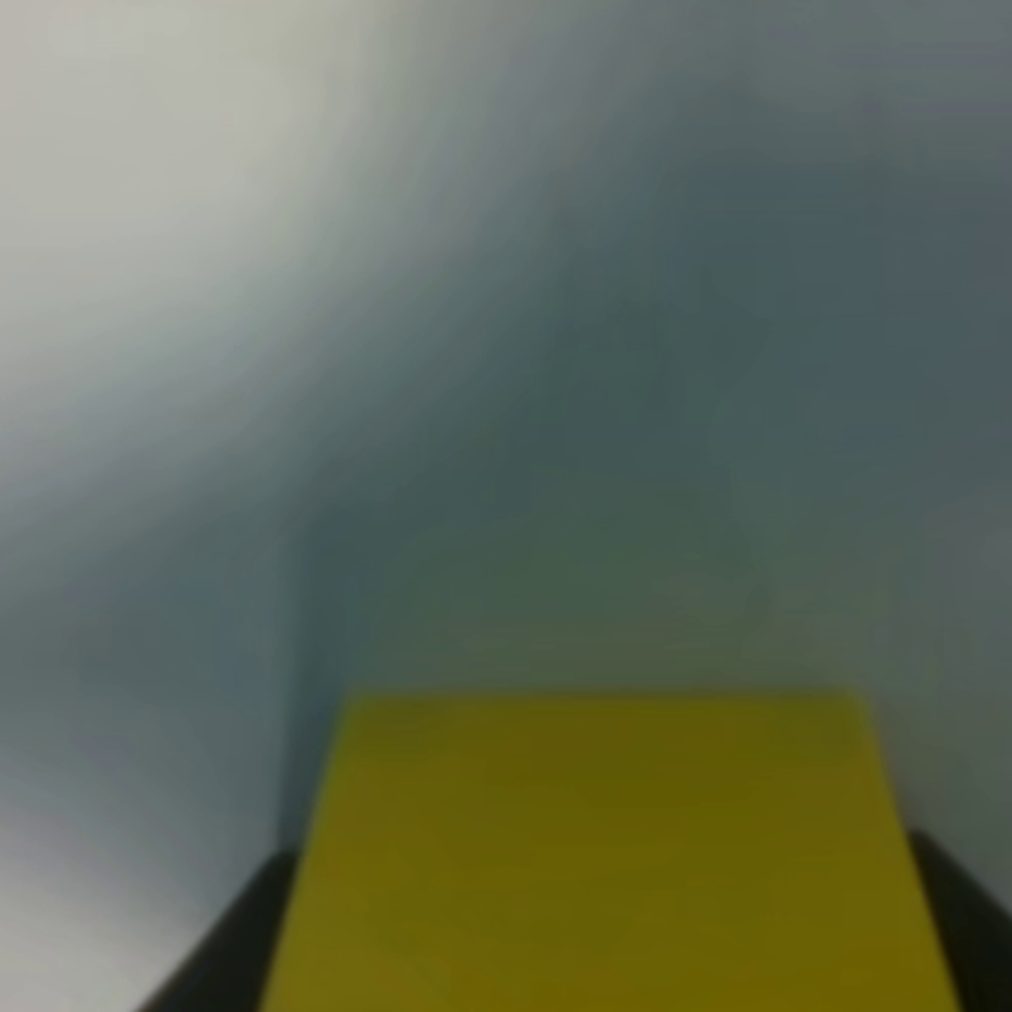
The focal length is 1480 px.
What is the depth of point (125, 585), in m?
0.113
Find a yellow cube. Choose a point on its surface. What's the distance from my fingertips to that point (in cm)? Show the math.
Where the fingertips would meet: at (566, 911), depth ≈ 12.0 cm
Yellow cube: at (604, 908), depth ≈ 9.2 cm
Forward = object depth - fingertip depth = 9.2 - 12.0 = -2.8 cm
Right of the fingertips ≈ 0.2 cm
Down from the fingertips ≈ -0.7 cm
Straight-line distance = √(forward² + right² + down²) = √((-2.8)² + 0.2² + (-0.7)²) = 2.9 cm
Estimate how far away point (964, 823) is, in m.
0.122
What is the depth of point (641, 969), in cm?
8.8
